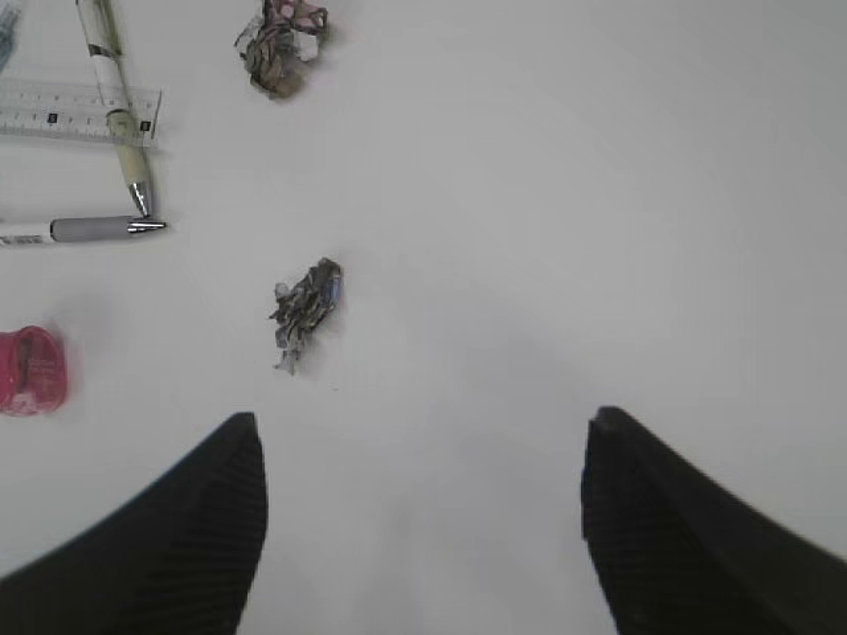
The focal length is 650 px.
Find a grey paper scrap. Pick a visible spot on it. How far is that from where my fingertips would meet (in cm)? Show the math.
Where the fingertips would meet: at (420, 428), depth ≈ 12.1 cm
Grey paper scrap: at (305, 306), depth ≈ 29.8 cm
Forward = object depth − fingertip depth = 29.8 − 12.1 = 17.7 cm
Right of the fingertips ≈ -5.5 cm
Down from the fingertips ≈ -1.9 cm
Straight-line distance = √(forward² + right² + down²) = √(17.7² + (-5.5)² + (-1.9)²) = 18.6 cm
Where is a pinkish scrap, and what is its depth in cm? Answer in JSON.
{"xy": [279, 45], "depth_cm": 31.4}
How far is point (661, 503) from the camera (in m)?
0.086
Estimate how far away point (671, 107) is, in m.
0.303
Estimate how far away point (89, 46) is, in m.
0.335
